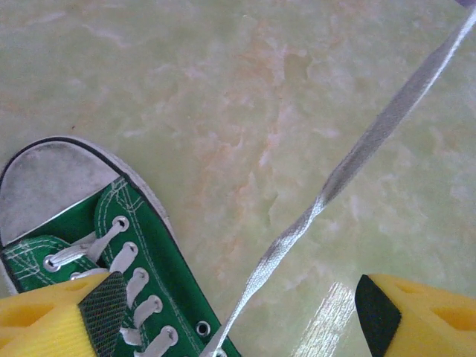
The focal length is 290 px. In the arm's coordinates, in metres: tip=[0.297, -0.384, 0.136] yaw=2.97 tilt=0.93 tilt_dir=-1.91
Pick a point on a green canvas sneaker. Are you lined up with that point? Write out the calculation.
Green canvas sneaker: pixel (79, 216)
Where the gripper would land if lowered straight down: (203, 285)
Error right in the image ≈ -0.075 m
Error up in the image ≈ 0.032 m
Image right, in the arm's axes = (cos(yaw), sin(yaw)) = (cos(2.97), sin(2.97)) = (-0.985, 0.171)
Image up, in the arm's axes = (-sin(yaw), cos(yaw)) = (-0.171, -0.985)
Move = error right × image right + error up × image up = -0.075 × (-0.985, 0.171) + 0.032 × (-0.171, -0.985) = (0.068, -0.044) m
New position = tip + move = (0.297, -0.384) + (0.068, -0.044) = (0.365, -0.428) m
Length of the move = √(0.068² + (-0.044)²) = 0.081 m
Lined up (within 0.02 m)? 0.081 ≥ 0.02, so no
